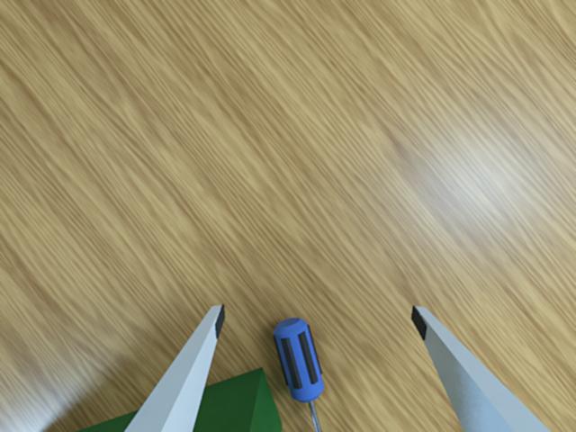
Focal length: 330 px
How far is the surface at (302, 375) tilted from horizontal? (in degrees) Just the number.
8
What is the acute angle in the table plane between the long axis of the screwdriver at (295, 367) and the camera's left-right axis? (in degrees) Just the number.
75
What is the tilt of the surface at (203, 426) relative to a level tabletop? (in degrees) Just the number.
90
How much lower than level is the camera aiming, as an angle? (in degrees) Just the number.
89
